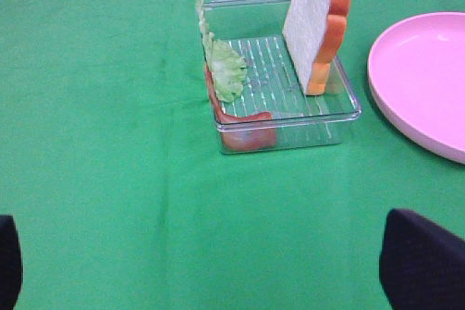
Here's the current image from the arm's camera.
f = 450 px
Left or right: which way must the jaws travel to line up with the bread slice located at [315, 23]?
right
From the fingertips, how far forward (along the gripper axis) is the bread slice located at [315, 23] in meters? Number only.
0.344
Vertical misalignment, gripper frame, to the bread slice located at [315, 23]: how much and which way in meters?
up by 0.006
